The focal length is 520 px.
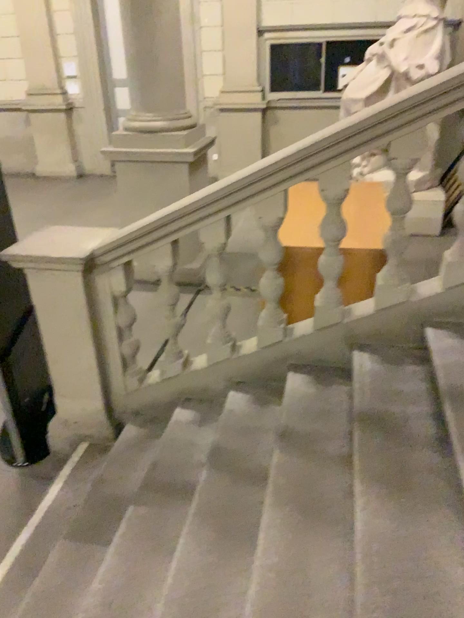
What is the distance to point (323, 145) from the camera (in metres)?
2.06

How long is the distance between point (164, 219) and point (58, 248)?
22.0 inches

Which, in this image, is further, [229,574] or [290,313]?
[290,313]

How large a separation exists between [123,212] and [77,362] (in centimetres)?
235

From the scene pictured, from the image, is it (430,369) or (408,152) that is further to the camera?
(430,369)

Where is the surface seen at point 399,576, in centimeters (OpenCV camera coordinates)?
(44, 72, 136)

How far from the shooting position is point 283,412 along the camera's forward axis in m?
2.39

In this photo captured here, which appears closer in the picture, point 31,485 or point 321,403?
point 321,403

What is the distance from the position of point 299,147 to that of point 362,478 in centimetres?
128

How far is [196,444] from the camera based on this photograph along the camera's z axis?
2451 mm

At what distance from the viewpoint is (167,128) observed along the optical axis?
4.73 metres

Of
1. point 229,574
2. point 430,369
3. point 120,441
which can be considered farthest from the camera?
point 120,441

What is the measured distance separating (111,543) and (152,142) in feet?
11.8

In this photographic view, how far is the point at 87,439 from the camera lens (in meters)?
2.96

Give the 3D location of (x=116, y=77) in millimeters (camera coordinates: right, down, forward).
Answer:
(-1037, -2031, 4645)

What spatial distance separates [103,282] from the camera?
8.54 feet

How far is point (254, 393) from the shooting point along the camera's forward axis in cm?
261

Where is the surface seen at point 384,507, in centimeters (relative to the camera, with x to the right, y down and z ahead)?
(46, 62, 156)

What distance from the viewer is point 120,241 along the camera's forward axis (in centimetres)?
244

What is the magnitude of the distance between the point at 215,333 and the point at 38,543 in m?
1.27

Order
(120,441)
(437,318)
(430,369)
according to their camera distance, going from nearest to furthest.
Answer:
1. (430,369)
2. (437,318)
3. (120,441)

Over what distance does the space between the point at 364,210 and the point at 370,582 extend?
2659 millimetres

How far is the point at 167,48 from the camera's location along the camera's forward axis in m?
4.49
